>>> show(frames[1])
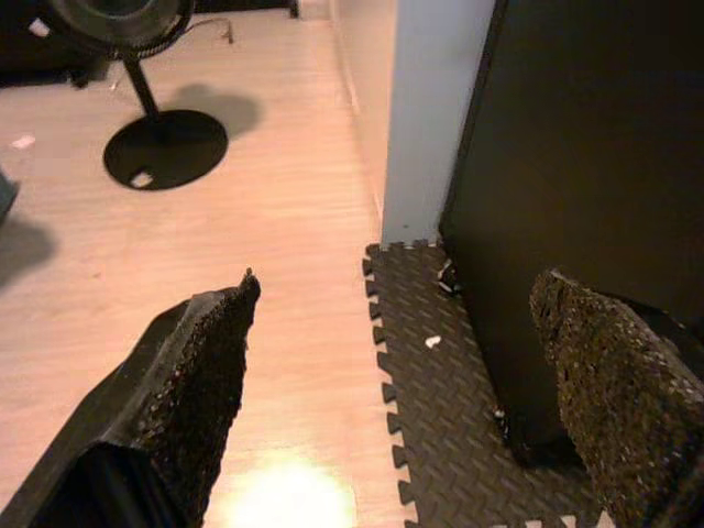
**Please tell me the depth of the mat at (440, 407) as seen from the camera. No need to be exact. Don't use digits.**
Thirty-two inches

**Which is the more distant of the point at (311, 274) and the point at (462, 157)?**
The point at (311, 274)

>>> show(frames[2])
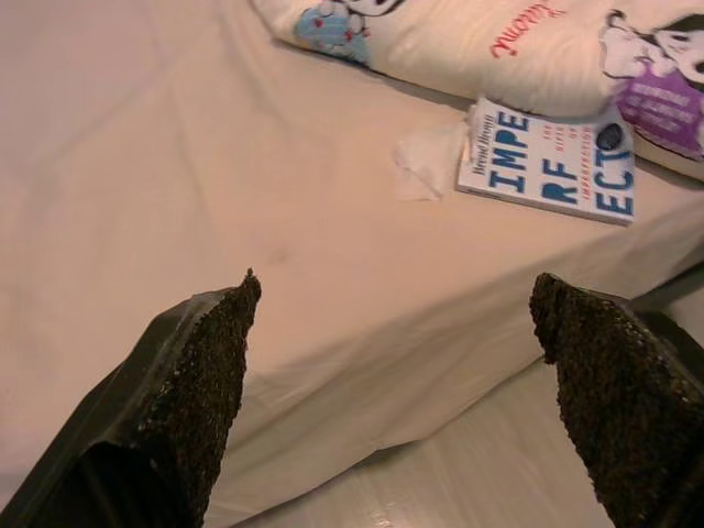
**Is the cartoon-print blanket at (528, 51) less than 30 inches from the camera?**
Yep

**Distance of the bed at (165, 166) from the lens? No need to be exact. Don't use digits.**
Twenty-two inches

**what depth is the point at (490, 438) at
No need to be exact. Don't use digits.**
Thirty-one inches

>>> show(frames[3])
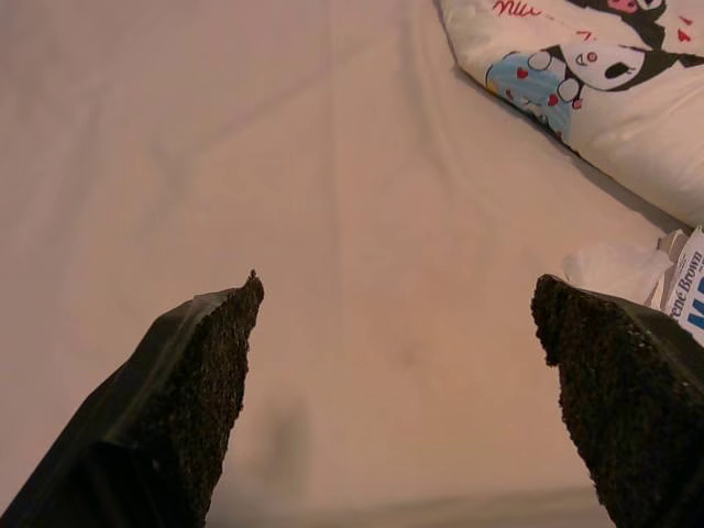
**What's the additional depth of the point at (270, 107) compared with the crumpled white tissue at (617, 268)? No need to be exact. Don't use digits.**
Three inches

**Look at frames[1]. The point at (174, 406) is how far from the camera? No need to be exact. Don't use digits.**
Three inches

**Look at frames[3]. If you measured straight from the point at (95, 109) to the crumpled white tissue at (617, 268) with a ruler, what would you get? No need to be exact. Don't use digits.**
Twenty-four inches

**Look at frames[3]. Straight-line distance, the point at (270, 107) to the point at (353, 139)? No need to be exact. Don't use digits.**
Four inches

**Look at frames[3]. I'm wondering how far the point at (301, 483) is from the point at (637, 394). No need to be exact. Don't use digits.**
Thirteen inches

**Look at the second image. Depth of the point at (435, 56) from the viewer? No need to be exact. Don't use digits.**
Twenty-three inches

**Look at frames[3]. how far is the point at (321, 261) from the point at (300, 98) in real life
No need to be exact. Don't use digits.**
Nine inches

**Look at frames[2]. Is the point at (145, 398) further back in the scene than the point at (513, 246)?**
Nope

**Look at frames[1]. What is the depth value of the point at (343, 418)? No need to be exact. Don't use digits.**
Thirty-two inches

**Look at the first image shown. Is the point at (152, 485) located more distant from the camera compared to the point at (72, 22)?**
Nope

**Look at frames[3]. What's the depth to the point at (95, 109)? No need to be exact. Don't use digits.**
Twenty inches

